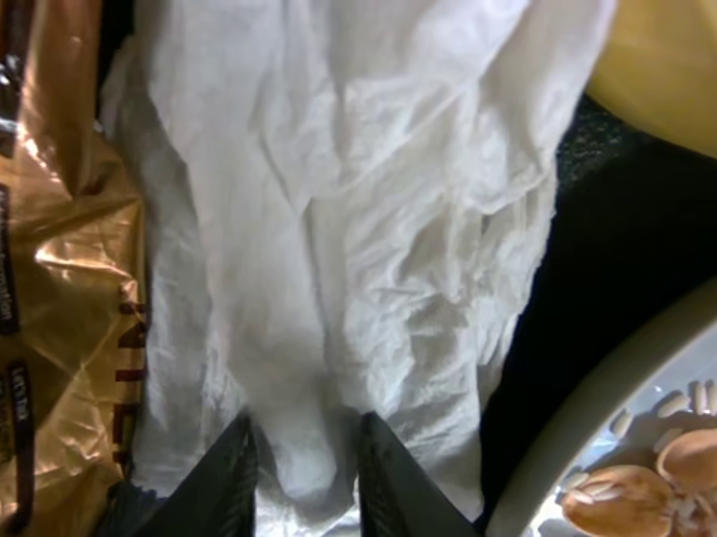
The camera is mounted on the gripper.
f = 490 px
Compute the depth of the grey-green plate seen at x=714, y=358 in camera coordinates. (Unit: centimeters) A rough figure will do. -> 10 cm.
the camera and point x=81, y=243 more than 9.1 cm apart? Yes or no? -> No.
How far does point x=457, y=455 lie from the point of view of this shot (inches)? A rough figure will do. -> 4 in.
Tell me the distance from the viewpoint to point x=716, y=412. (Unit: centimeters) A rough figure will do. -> 11 cm.
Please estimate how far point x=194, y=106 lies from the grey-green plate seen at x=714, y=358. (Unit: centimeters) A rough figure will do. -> 11 cm.
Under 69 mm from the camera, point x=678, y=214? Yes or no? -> No.
